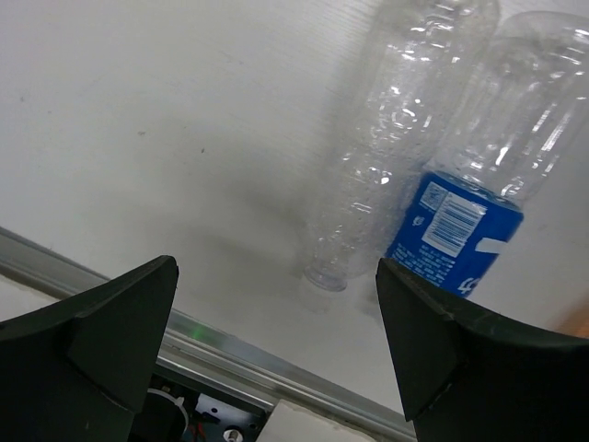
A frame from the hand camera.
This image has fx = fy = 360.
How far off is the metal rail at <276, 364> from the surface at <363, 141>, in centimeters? 20.7 cm
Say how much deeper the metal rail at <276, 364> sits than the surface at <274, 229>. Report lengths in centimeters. 4.3 cm
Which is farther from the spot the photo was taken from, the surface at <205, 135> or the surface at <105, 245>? the surface at <105, 245>
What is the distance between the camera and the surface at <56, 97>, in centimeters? 26.8 cm
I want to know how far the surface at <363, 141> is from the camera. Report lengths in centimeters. 25.0 cm
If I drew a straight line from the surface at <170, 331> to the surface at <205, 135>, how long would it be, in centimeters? 18.3 cm
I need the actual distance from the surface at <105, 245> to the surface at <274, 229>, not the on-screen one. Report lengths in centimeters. 14.8 cm
